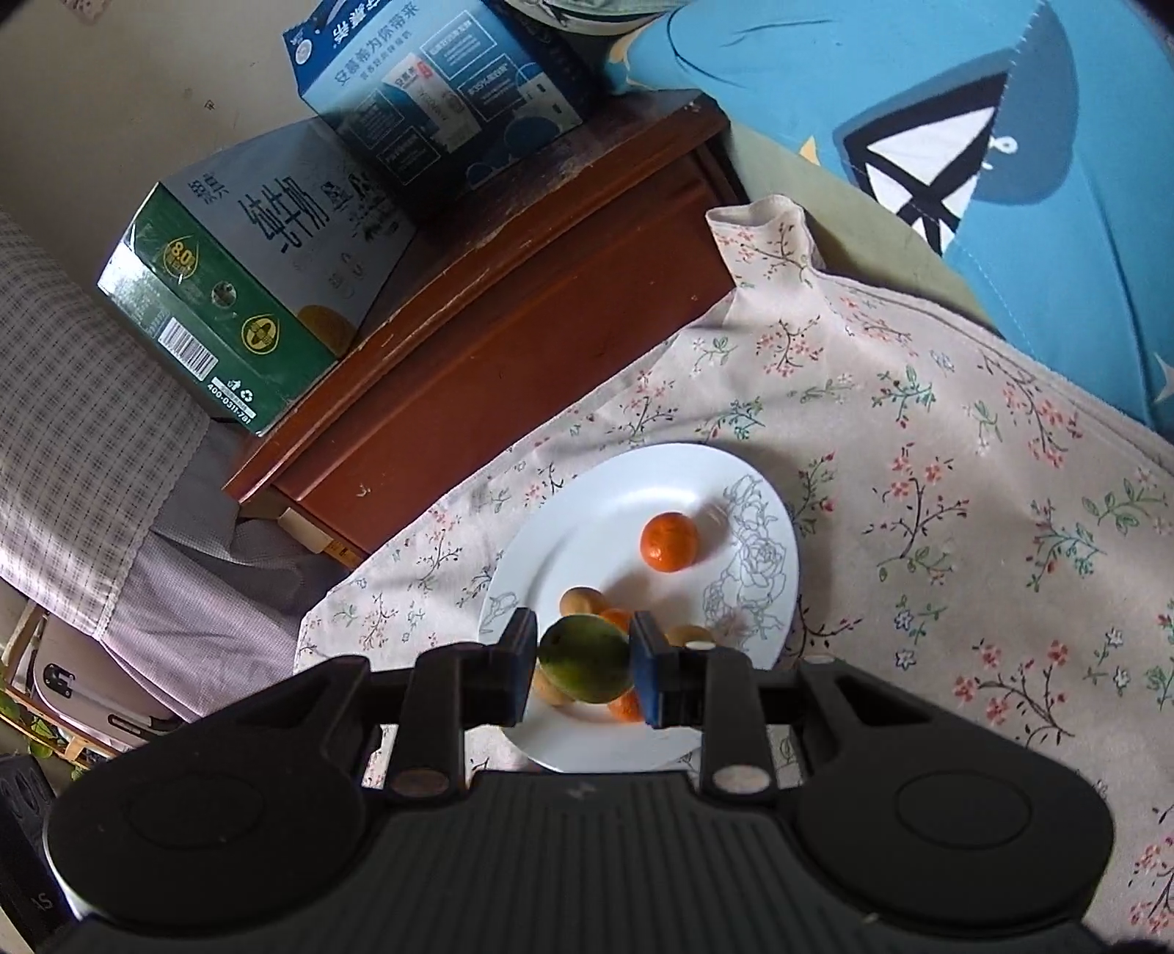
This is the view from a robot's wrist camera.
| the green fruit at (580, 650) camera distance | 141 mm |
| the orange fruit at (670, 541) width | 32 mm |
